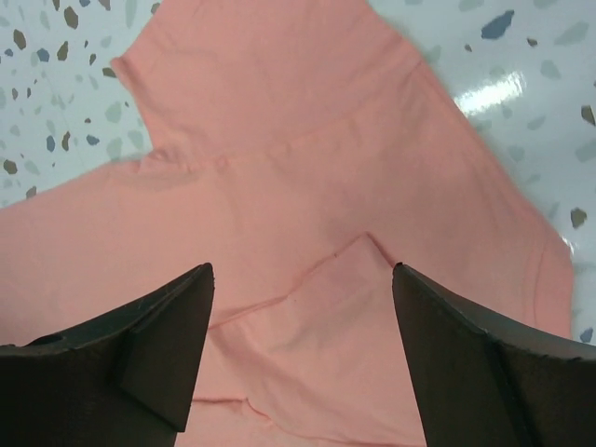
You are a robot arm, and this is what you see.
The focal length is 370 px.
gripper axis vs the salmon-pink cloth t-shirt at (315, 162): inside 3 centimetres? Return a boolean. False
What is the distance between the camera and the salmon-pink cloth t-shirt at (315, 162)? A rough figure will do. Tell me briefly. Somewhere near 27 centimetres.
